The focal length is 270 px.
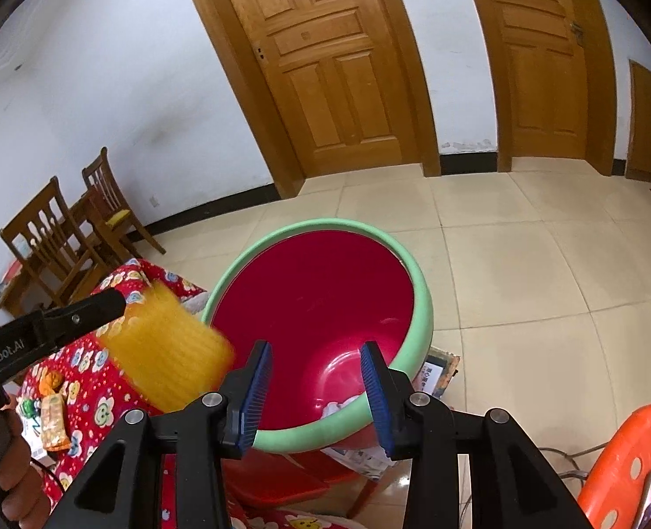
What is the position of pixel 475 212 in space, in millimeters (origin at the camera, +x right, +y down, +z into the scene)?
(674, -239, 1073)

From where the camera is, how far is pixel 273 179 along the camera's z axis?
160.5 centimetres

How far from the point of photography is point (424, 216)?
1.160 meters

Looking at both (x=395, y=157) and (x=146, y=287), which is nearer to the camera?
(x=146, y=287)

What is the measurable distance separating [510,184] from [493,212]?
0.311 meters

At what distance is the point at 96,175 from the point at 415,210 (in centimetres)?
209.7

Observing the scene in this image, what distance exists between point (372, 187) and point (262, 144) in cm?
68.6

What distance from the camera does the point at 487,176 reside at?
4.095 feet

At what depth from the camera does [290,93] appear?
1.409 meters

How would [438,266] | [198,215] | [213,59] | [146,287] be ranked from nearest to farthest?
1. [146,287]
2. [438,266]
3. [213,59]
4. [198,215]

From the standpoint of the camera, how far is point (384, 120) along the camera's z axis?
142.9cm

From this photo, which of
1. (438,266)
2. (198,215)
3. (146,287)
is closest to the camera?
(146,287)

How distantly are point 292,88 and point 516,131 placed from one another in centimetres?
137.9

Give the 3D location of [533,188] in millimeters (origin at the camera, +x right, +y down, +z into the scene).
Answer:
(1083, -408, 1067)

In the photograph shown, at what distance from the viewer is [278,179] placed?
160.5cm

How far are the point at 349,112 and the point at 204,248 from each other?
1.217 meters

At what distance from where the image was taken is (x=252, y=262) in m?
0.326

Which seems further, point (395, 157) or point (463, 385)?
point (395, 157)

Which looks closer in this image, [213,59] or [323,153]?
[213,59]

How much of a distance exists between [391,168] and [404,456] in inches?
67.12

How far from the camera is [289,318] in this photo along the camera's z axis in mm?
387

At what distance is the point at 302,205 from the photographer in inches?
61.36

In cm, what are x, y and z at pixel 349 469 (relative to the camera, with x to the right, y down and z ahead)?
(3.9, 30.8, 32.4)
